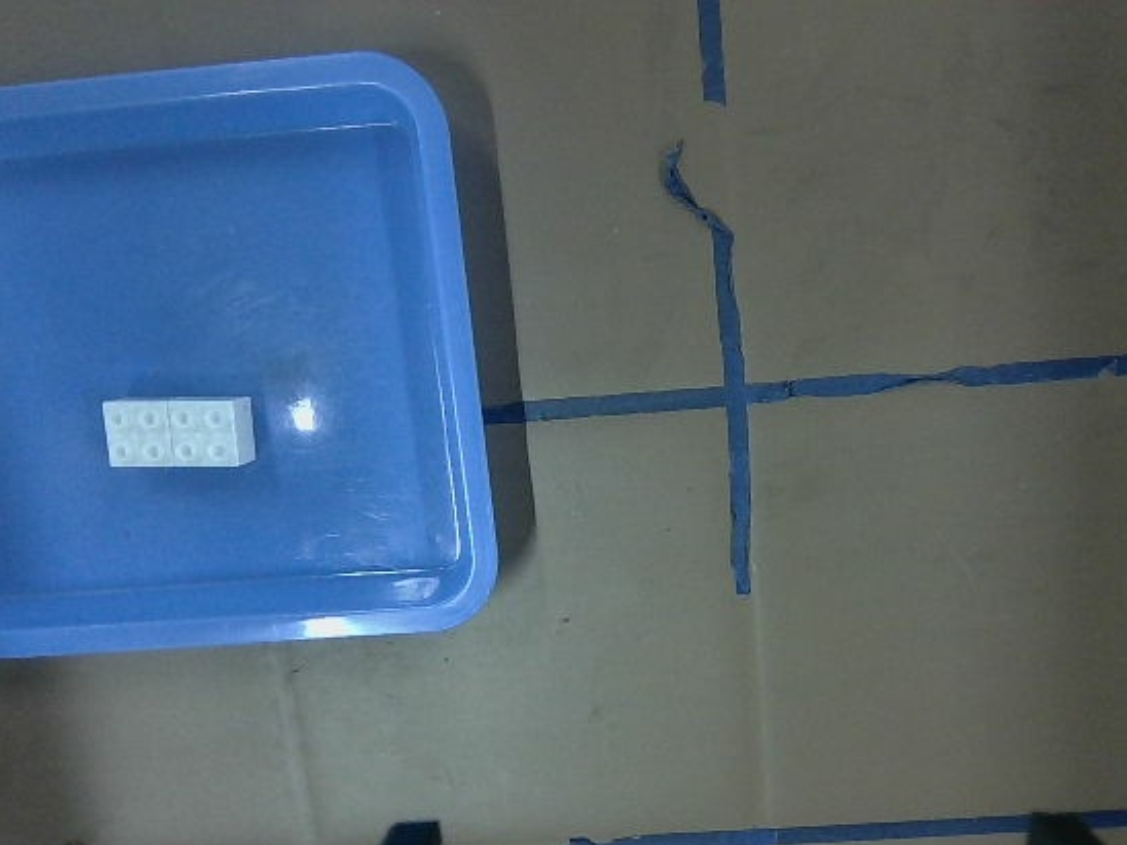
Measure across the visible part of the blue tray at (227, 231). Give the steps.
True span ≈ 26.2 cm
Opposite edges: (212, 69), (248, 639)
Apparent span = √((248 - 212)² + (639 - 69)²) = 571 px
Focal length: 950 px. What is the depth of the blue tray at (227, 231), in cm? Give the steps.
Distance from the camera = focal length · true span / apparent span = 950 · 26.2 / 571 = 43.6 cm
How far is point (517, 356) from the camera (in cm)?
46.2
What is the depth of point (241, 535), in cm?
48.8
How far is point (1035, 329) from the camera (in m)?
0.451
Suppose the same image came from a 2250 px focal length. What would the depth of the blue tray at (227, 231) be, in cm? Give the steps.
Distance from the camera = focal length · true span / apparent span = 2250 · 26.2 / 571 = 103.2 cm
